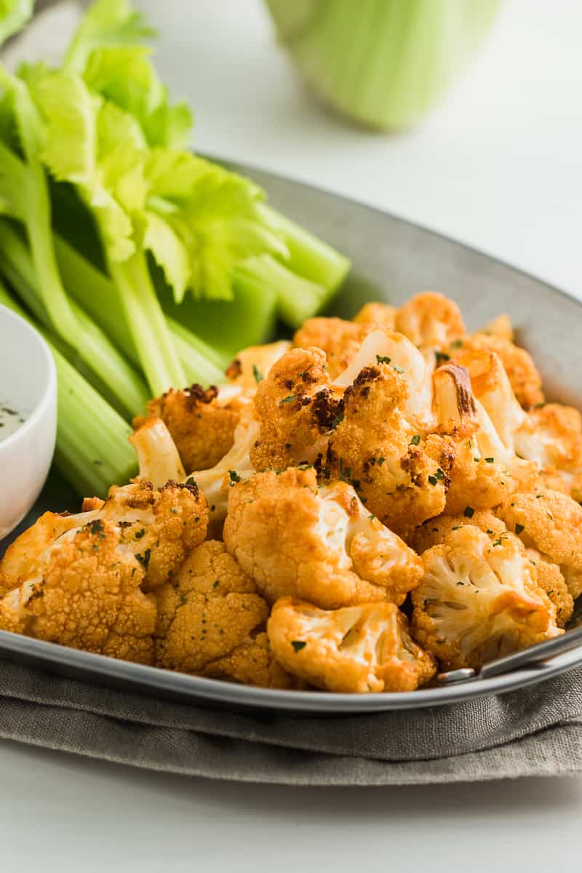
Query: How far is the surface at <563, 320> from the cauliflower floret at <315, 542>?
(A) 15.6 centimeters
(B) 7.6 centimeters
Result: (A)
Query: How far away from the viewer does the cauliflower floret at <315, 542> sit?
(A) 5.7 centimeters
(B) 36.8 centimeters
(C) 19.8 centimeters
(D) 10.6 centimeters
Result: (B)
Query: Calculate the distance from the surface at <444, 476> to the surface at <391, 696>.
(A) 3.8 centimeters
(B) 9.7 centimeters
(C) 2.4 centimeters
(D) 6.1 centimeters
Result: (D)
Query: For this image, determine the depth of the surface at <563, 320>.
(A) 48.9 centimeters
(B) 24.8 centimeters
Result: (A)
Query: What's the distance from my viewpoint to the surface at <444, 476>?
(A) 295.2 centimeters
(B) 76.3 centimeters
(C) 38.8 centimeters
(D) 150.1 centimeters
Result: (C)
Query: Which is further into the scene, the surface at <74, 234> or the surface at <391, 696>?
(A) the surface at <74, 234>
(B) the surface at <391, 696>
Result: (A)
